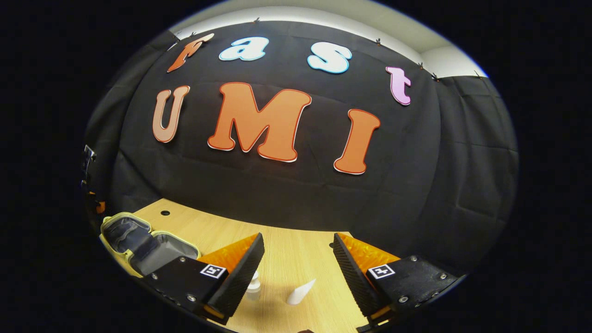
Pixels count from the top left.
Say the depth of the point at (354, 93). I need it in cm. Return JSON.
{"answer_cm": 46.5}
If I'm looking through this camera, how far away is the point at (298, 73)? I need it in cm. Return JSON.
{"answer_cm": 42.7}
Camera distance of the point at (397, 217)? I need it in cm. Return JSON.
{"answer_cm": 66.5}
Estimate depth: the point at (373, 204). I need it in cm. Return JSON.
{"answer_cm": 61.9}
How far does the point at (398, 210) sit from the point at (201, 103)? I need it in cm. Return JSON.
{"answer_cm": 108.1}
depth of the point at (293, 77)
I need it in cm. Return JSON.
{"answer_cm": 43.0}
depth from camera for the point at (398, 210)
I need it in cm. Return JSON.
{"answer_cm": 65.0}
How much is the distance from the point at (397, 217) to the point at (354, 93)? I need it in cm. Return JSON.
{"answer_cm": 75.3}
